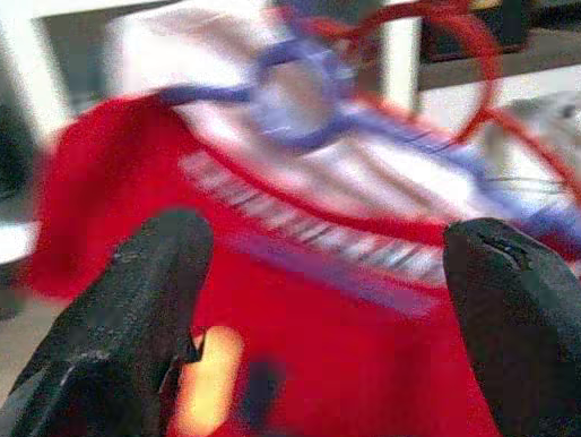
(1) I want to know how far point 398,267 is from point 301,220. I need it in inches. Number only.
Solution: 1.9
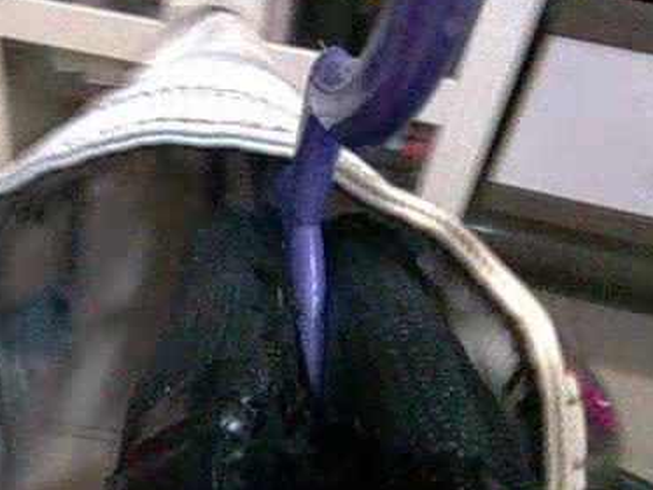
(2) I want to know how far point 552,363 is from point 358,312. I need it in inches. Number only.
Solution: 1.3
